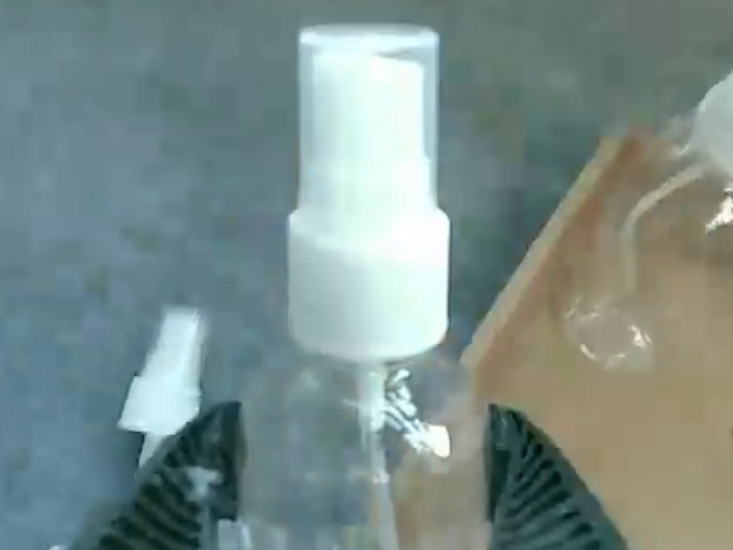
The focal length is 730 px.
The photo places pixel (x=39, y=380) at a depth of 261 mm.
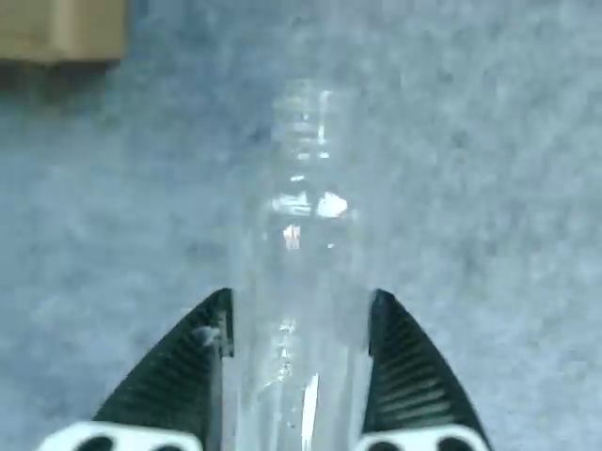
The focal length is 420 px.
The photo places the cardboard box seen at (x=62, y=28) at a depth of 114 mm.
